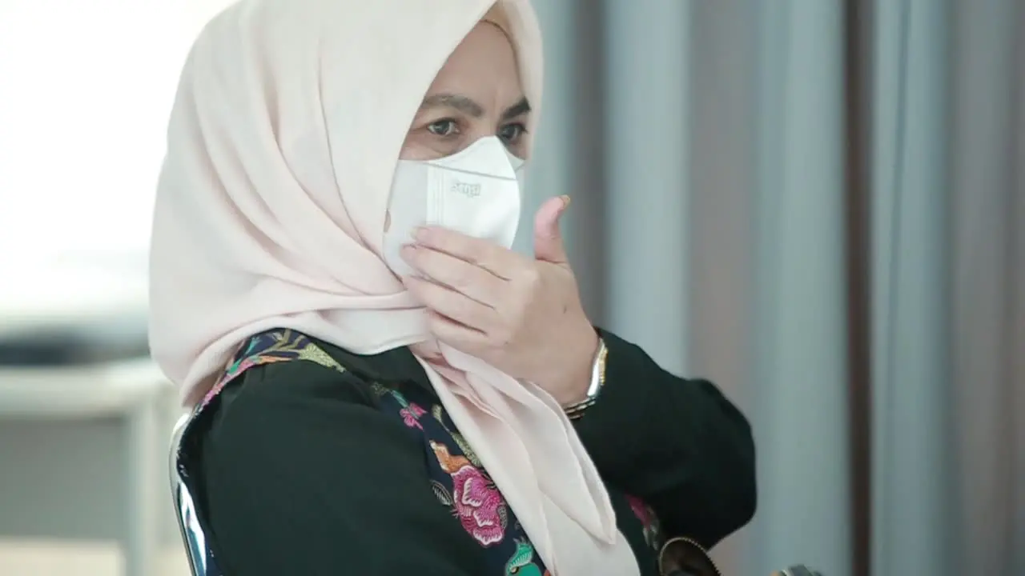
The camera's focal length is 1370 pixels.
viewer distance to the gold bracelet:
105 centimeters
